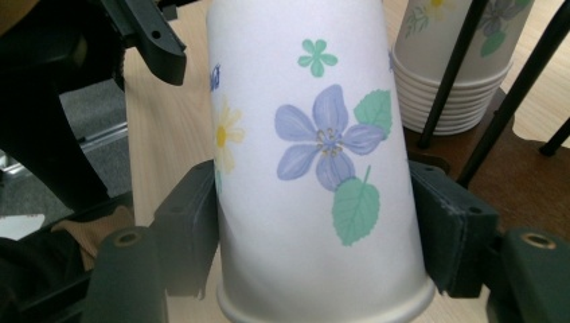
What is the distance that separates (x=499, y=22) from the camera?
0.146 meters

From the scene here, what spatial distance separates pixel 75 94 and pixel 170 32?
5.702 feet

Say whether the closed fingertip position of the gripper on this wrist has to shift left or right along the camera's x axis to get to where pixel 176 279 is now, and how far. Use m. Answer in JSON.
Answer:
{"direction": "left", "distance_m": 0.032}

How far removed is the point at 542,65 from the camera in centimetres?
11.2

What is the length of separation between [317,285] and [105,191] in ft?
1.698

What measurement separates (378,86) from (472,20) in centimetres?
10.6

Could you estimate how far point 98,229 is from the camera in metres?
0.298

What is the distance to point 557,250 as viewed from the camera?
0.183ft

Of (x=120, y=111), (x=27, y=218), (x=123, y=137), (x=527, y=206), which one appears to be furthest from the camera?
(x=120, y=111)

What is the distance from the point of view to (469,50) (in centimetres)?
15.6

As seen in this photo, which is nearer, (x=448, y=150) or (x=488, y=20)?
(x=488, y=20)

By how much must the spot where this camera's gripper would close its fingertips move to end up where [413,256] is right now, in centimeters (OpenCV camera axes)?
(2.0, 1.4, -4.8)

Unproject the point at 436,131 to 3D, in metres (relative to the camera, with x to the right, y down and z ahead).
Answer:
(0.106, -0.021, 0.203)

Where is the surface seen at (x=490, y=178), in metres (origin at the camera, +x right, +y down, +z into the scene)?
(0.129, 0.011, 0.182)

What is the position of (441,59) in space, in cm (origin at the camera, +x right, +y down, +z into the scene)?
(8.9, -5.8, 16.5)

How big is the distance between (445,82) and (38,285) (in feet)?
1.111

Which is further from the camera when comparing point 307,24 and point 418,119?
point 418,119

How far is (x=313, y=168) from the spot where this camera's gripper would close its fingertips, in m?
0.057

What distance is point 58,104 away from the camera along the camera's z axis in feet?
1.149

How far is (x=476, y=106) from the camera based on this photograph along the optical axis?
0.613ft

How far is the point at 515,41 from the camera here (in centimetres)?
15.9

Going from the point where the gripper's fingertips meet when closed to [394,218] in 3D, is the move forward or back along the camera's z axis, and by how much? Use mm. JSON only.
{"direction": "back", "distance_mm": 52}

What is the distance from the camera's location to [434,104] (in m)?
0.172

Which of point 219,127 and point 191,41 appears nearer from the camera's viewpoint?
point 219,127

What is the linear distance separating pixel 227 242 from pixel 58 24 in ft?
1.270

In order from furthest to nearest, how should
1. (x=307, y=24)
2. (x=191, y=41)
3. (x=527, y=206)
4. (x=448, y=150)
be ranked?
(x=191, y=41), (x=448, y=150), (x=527, y=206), (x=307, y=24)

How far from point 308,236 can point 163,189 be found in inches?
7.72
